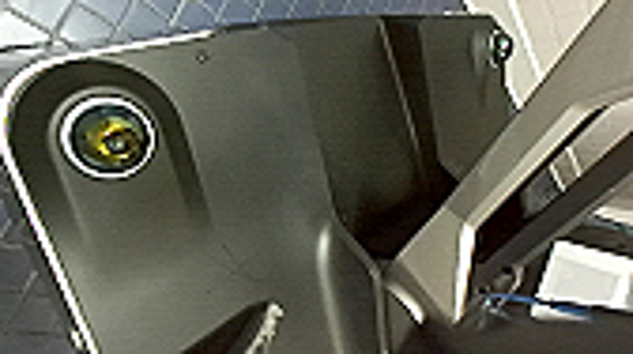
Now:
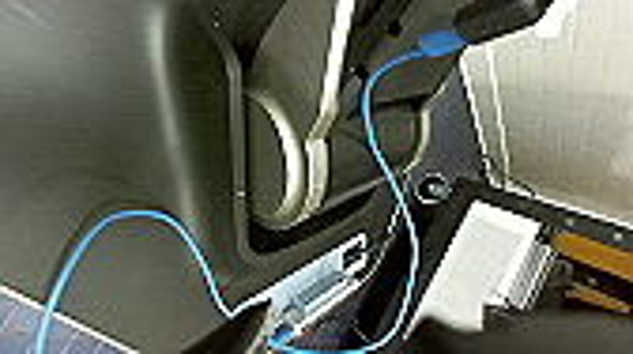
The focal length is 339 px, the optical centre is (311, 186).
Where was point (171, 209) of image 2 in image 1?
out of view
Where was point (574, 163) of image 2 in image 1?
out of view
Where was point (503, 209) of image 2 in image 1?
[586, 246]
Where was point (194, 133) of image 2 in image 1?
[347, 315]
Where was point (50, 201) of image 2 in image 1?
out of view
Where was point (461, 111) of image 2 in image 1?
hidden
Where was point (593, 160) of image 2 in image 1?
out of view
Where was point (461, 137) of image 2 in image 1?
hidden
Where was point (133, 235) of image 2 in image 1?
out of view
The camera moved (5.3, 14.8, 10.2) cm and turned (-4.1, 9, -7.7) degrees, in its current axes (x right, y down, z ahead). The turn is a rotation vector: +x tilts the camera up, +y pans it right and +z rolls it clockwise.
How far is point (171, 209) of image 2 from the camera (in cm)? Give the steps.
In image 1: out of view, so can't triangulate
Estimated depth ≈ 26.5 cm
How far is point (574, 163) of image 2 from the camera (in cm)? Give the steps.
In image 1: out of view, so can't triangulate
Estimated depth ≈ 149.9 cm
